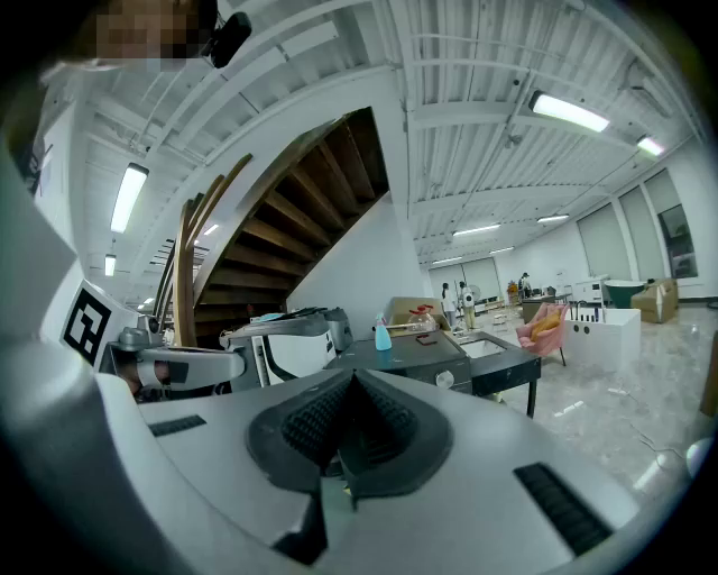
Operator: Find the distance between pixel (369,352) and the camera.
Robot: Pixel (369,352) is at a depth of 84.7 cm.
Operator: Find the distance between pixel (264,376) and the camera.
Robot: Pixel (264,376) is at a depth of 82.0 cm.
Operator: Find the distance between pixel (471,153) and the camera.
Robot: Pixel (471,153) is at a depth of 154.7 cm.
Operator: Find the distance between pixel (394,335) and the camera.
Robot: Pixel (394,335) is at a depth of 127.7 cm.
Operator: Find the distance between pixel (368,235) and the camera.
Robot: Pixel (368,235) is at a depth of 219.7 cm.
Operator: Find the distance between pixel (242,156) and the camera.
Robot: Pixel (242,156) is at a depth of 99.3 cm.
